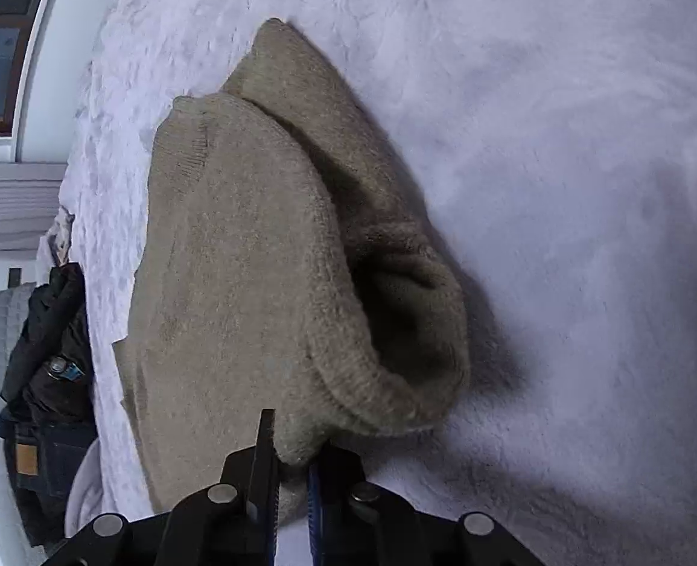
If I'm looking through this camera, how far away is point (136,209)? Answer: Estimated at 35.6 centimetres.
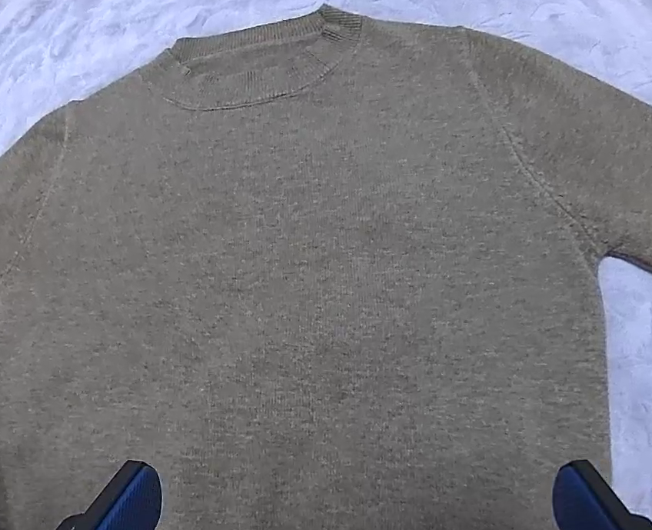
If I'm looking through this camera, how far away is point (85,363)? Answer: Estimated at 25.6 centimetres.
